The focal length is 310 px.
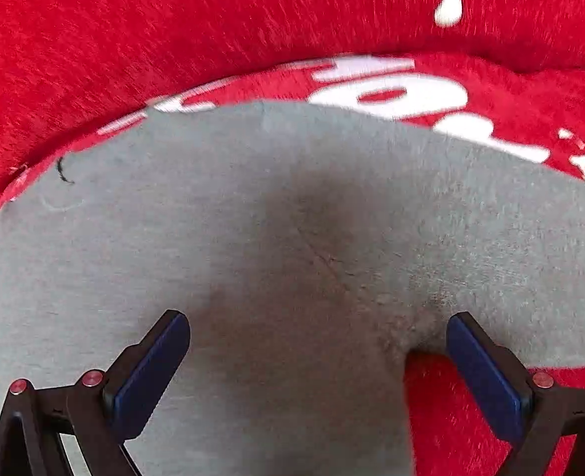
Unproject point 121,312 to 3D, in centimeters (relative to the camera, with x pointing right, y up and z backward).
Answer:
(-9.9, -4.3, -15.3)

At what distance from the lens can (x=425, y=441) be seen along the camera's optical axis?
0.339 feet

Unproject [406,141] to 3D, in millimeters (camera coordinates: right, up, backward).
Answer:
(72, 60, -177)

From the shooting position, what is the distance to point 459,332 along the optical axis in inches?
3.65

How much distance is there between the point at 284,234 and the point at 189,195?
71 millimetres

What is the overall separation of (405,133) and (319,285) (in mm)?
115

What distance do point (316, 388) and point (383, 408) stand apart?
0.029 meters

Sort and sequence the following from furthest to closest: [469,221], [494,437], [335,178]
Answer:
[335,178] → [469,221] → [494,437]

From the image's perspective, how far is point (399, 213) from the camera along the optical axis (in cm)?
15.2

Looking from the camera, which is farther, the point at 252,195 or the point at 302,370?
the point at 252,195

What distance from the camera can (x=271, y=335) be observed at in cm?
13.4

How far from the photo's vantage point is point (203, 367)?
0.430 ft

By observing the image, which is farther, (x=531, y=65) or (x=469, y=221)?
(x=531, y=65)

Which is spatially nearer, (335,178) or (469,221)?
(469,221)

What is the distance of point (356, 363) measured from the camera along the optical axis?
0.117 m

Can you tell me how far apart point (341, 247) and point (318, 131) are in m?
0.087

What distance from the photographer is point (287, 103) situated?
0.693ft

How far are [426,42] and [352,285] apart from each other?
0.248 metres

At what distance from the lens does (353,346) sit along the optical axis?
122 millimetres

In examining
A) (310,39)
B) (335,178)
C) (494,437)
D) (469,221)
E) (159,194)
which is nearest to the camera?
(494,437)

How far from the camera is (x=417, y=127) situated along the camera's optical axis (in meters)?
0.183

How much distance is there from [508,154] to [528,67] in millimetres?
201

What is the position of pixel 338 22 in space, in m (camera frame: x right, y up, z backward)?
(0.036, 0.181, -0.210)
